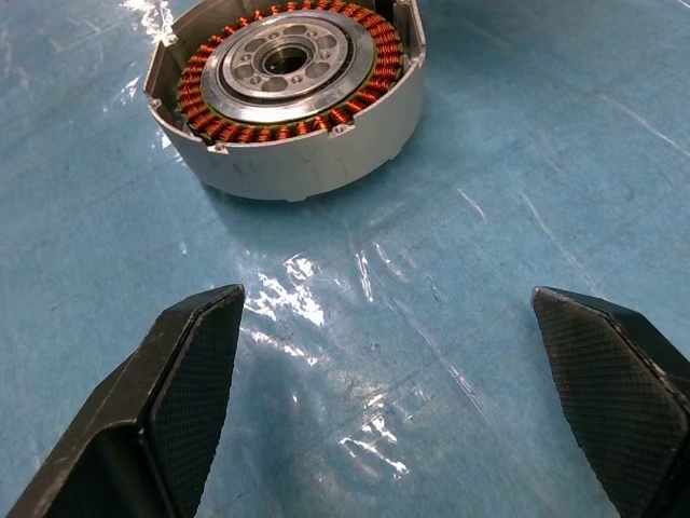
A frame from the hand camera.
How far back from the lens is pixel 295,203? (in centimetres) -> About 14.8 cm from the camera.
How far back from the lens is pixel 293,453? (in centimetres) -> About 10.9 cm from the camera.
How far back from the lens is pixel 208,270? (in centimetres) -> About 14.1 cm from the camera.
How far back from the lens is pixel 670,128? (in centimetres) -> About 14.1 cm from the camera.
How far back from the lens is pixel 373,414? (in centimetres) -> About 11.0 cm from the camera.
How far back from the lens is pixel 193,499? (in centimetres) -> About 6.9 cm from the camera.
